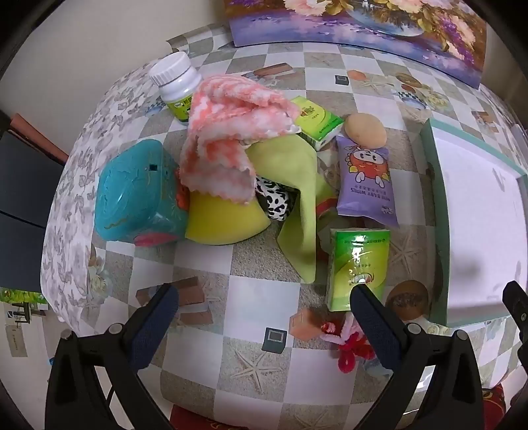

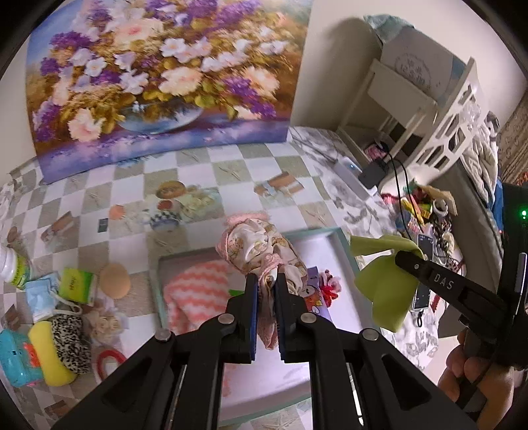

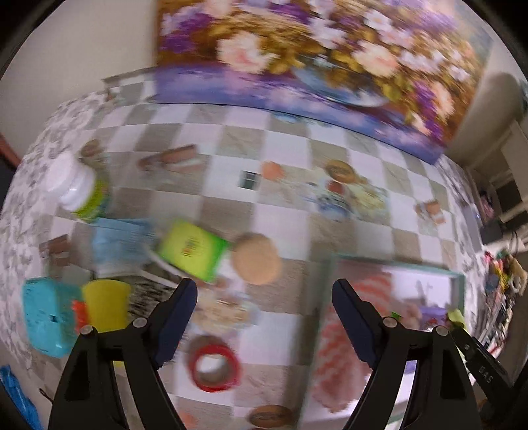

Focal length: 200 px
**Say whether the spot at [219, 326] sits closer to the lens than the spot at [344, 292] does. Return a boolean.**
false

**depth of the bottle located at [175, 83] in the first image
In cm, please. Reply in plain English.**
It's 17.0 centimetres away.

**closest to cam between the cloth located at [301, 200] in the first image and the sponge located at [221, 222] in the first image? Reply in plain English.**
The cloth sits closer.

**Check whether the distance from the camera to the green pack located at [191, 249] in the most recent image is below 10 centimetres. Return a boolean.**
false

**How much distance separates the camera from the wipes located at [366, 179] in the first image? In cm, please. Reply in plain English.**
Close to 16.4 centimetres.

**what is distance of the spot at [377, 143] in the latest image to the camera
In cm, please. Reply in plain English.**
Around 30.8 centimetres.

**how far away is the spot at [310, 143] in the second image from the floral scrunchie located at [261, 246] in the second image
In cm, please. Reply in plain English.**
About 43.1 centimetres apart.

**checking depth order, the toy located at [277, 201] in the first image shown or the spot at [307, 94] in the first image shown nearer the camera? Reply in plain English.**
The toy located at [277, 201] in the first image shown is closest.

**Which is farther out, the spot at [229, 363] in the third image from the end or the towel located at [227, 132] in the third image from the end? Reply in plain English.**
It's the spot at [229, 363] in the third image from the end.

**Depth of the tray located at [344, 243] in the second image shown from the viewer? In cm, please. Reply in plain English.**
About 32.5 centimetres.

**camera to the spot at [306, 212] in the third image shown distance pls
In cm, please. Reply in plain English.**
Around 24.5 centimetres.

